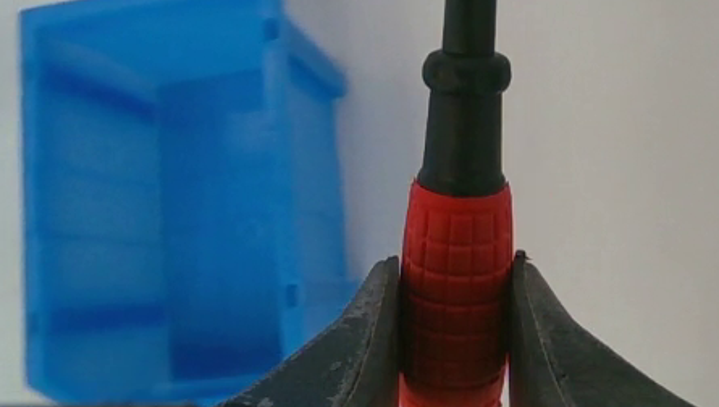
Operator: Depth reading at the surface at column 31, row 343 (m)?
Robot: About 0.386 meters.
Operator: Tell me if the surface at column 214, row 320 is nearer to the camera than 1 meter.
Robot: yes
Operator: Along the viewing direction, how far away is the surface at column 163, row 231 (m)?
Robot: Roughly 0.493 meters.
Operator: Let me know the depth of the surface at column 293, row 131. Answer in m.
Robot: 0.385 meters or so.
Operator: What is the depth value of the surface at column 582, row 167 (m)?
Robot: 0.414 meters.
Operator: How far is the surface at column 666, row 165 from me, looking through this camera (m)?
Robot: The camera is 0.399 meters from the surface at column 666, row 165.
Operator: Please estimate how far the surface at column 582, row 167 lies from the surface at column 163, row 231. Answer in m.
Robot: They're about 0.281 meters apart.
